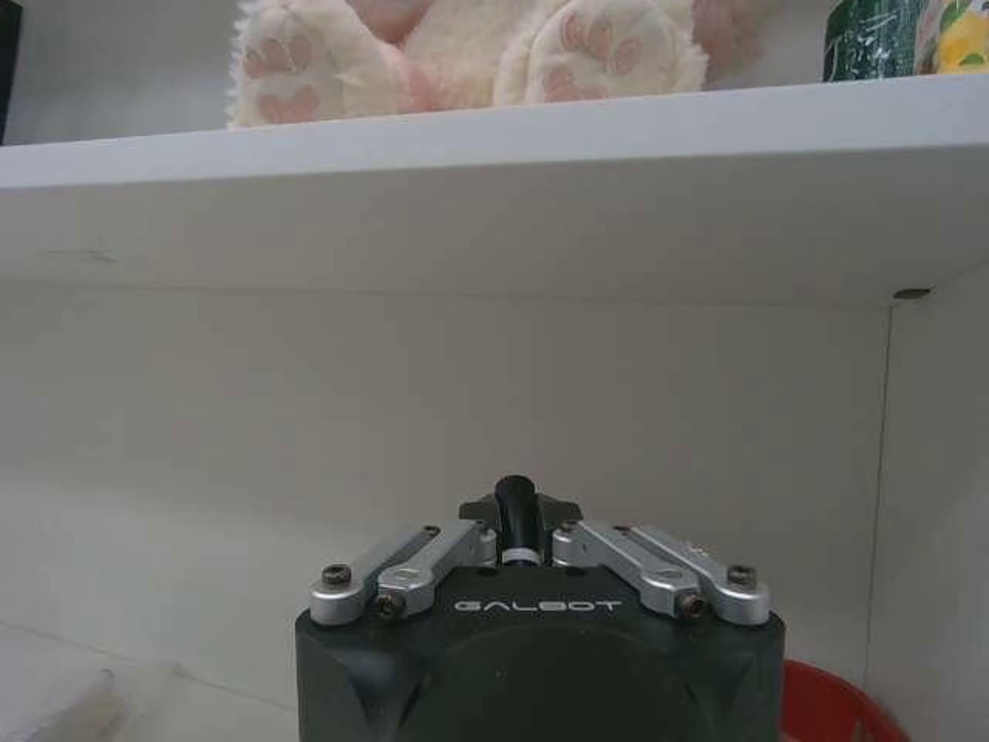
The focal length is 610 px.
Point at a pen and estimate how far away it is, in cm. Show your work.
Position in the image: (518, 512)
Endpoints: (499, 522), (541, 517)
Span in the image = sqrt((541 - 499)^2 + (522 - 517)^2) = 42 px
True span: about 1.4 cm
Depth = focal length * true span / span in the image = 610 * 1.4 / 42 = 20.3 cm
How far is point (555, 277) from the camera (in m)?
0.334
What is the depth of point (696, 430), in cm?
37.8
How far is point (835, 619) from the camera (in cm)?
35.0
